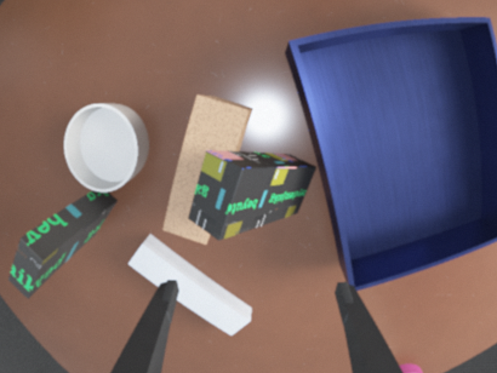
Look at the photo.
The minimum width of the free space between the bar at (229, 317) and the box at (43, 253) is 43 mm.
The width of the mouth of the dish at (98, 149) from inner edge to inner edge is 68 mm.
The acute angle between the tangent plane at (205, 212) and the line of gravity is 57°.
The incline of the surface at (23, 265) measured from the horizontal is 0°.
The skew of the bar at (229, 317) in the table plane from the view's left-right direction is 41°.
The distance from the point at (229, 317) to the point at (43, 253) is 178 mm.
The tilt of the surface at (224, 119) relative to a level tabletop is 0°.
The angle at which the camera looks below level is 73°.
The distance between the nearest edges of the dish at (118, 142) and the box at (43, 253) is 6 mm.
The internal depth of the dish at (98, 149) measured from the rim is 20 mm.
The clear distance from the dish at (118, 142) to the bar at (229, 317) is 54 mm.
